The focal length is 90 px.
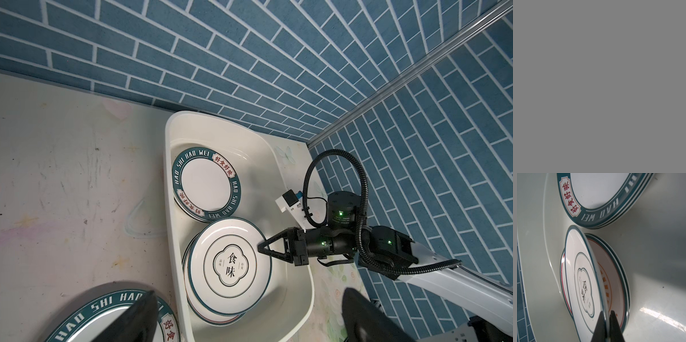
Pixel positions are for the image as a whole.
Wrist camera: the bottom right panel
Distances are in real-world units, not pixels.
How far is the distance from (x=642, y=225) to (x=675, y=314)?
0.330ft

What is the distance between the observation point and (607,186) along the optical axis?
0.12m

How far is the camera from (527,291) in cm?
20.9

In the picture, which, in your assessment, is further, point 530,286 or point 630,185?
point 530,286

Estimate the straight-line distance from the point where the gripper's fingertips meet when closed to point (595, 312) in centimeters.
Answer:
3.9

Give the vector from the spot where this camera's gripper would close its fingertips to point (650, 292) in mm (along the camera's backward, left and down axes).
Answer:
(-22, -58, -13)

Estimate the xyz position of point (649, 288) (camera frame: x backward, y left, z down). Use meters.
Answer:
(-0.115, -0.060, 0.037)

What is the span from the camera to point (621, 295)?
0.398 ft

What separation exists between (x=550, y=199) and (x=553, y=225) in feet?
0.15

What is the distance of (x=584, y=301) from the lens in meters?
0.15

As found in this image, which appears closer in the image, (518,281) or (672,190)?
(672,190)

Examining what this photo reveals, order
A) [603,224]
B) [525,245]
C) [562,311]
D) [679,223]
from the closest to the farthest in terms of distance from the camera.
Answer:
[679,223] → [603,224] → [525,245] → [562,311]

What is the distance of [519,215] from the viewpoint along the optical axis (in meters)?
0.18

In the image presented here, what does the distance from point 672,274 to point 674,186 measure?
81 millimetres

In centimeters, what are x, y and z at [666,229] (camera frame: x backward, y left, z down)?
(-9.5, -6.8, -2.7)

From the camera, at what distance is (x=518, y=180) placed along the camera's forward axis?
0.17 metres

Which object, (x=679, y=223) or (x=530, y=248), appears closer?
(x=679, y=223)

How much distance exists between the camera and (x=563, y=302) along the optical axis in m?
0.26

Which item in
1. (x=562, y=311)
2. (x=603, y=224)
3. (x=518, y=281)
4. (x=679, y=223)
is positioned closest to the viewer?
(x=679, y=223)

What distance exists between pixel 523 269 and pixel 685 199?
269 millimetres

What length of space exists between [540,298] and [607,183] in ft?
0.83

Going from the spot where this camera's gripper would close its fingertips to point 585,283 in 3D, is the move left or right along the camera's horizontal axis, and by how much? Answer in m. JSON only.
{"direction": "left", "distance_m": 0.026}

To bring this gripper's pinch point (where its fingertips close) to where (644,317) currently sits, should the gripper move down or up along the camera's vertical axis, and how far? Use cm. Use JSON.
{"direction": "down", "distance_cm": 2.2}

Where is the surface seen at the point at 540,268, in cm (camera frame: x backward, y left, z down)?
(-21.6, 13.4, 2.4)

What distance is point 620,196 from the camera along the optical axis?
0.11 m

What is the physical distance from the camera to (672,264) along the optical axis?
0.314ft

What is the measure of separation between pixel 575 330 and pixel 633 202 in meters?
0.25
